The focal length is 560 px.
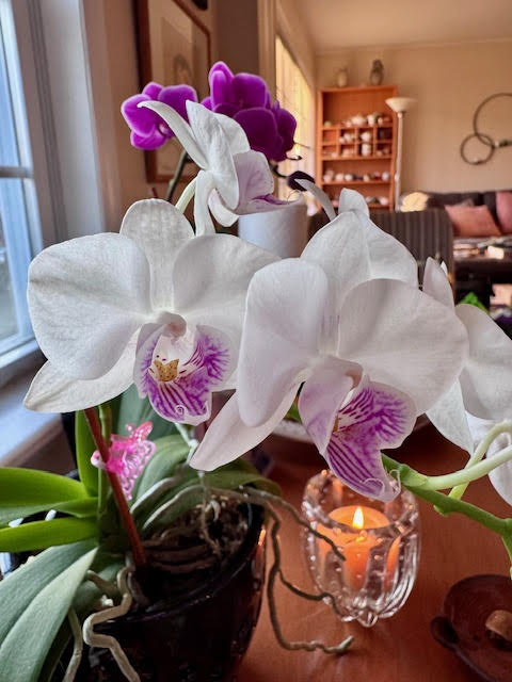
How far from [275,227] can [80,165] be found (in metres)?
0.38

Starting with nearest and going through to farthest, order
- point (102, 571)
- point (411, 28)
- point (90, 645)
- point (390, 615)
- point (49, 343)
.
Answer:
point (49, 343), point (90, 645), point (102, 571), point (390, 615), point (411, 28)

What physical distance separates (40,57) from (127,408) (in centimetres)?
77

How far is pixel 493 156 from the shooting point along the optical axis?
554 cm

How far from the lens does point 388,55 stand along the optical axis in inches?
215

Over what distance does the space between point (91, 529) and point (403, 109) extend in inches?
206

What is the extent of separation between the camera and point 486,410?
0.23m

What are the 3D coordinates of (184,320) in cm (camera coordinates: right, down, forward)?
(-3, -1, 22)

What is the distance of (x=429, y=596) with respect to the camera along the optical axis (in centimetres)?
56

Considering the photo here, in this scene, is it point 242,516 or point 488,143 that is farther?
point 488,143

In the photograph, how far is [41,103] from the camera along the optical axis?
1001 millimetres

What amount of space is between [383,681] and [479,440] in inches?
12.6

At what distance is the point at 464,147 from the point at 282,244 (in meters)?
5.22

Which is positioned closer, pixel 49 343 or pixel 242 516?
pixel 49 343

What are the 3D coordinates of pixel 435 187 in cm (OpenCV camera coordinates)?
(185, -158, 571)

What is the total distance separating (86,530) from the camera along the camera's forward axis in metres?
0.40

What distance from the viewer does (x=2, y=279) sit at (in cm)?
101

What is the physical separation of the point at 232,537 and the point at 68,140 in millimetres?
842

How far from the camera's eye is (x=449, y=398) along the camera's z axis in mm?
248

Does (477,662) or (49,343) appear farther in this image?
(477,662)

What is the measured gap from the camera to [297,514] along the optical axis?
0.45m

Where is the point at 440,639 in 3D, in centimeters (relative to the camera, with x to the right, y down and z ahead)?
(16, 26, 49)

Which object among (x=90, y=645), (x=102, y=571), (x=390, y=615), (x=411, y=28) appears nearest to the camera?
(x=90, y=645)
